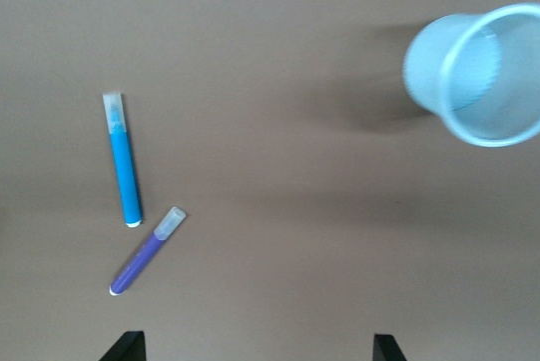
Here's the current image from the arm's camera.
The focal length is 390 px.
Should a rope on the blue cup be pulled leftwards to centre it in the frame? yes
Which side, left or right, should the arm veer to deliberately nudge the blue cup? right
